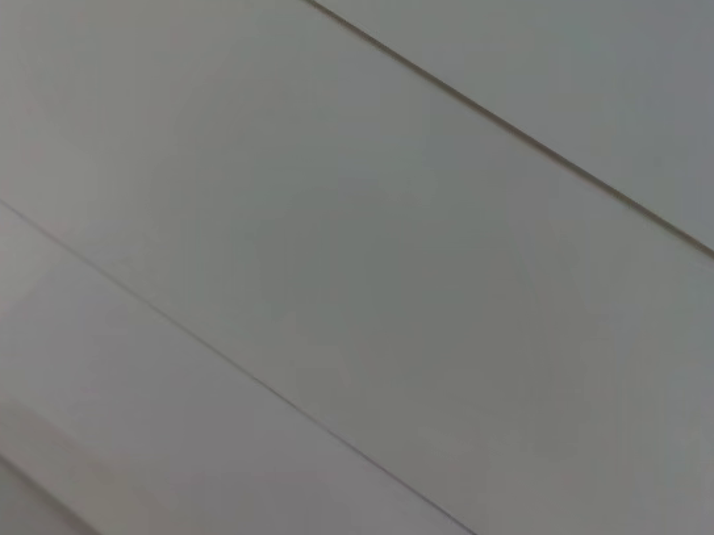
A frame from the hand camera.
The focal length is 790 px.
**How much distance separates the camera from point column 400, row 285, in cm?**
51 centimeters from the camera.

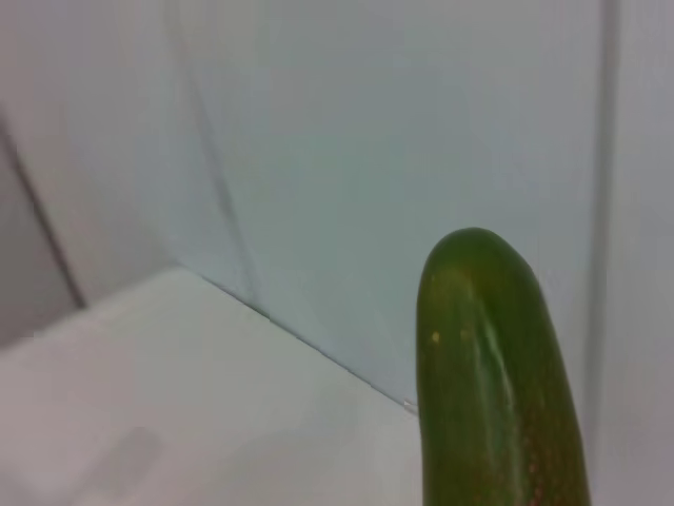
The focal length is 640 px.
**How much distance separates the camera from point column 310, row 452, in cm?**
51 centimeters from the camera.

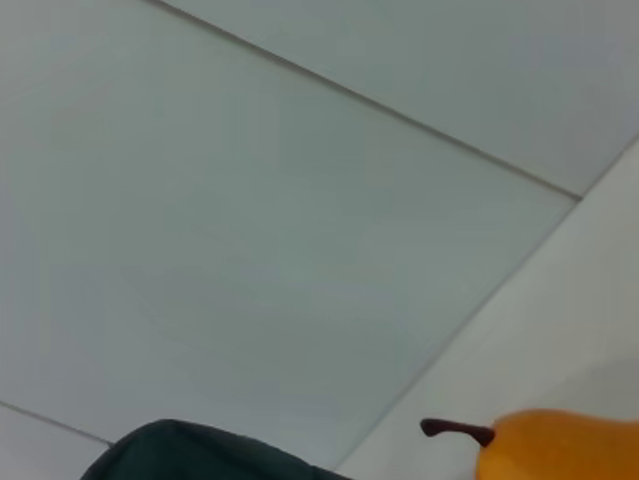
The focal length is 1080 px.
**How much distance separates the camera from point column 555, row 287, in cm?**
53 centimeters from the camera.

